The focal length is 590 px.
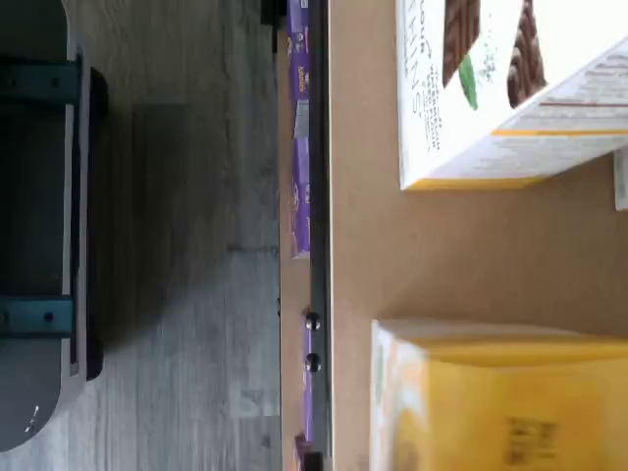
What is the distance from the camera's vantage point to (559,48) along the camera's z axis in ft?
0.380

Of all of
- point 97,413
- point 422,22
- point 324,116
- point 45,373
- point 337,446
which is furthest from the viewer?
point 97,413

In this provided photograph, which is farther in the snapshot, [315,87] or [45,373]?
[45,373]

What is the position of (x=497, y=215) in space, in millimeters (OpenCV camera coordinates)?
(75, -13, 254)

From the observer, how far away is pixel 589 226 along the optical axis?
25.8cm

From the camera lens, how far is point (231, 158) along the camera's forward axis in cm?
97.9

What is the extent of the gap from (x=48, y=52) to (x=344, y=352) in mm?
544

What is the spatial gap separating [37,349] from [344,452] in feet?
1.556

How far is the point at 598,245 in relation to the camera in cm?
25.8

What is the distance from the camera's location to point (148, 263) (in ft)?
3.124

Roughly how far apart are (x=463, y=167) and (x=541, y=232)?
74mm

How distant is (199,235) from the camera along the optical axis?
0.964 metres

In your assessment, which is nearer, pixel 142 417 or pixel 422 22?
pixel 422 22

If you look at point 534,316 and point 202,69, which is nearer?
point 534,316

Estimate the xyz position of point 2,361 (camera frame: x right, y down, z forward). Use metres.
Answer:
(-0.325, 0.117, 0.605)

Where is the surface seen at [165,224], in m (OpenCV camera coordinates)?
(-0.255, -0.036, 0.960)

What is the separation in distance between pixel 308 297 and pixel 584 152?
0.731 m

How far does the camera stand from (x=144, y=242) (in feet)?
3.130

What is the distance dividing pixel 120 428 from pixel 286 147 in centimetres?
50.7

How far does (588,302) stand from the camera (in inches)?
10.04

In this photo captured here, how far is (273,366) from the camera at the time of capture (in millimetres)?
959

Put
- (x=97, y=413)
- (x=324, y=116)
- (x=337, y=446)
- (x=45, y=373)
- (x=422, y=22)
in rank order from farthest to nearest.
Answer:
(x=97, y=413), (x=45, y=373), (x=324, y=116), (x=337, y=446), (x=422, y=22)

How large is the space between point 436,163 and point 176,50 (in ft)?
2.898
